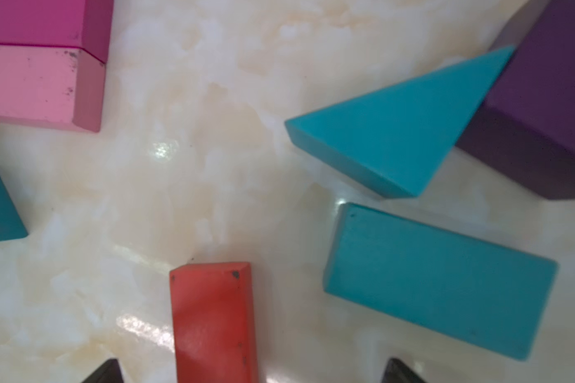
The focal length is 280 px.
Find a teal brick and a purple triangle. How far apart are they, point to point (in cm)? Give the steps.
Teal brick: at (471, 288), depth ≈ 8.6 cm
Purple triangle: at (551, 130), depth ≈ 6.8 cm
Gap across the image ≈ 4.1 cm
Depth gap = 8.6 − 6.8 = 1.8 cm
Distance = √(gap across the image² + depth gap²) = √(4.1² + 1.8²) = 4.5 cm
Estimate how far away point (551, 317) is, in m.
0.10
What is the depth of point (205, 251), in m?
0.12
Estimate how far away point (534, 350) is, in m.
0.10
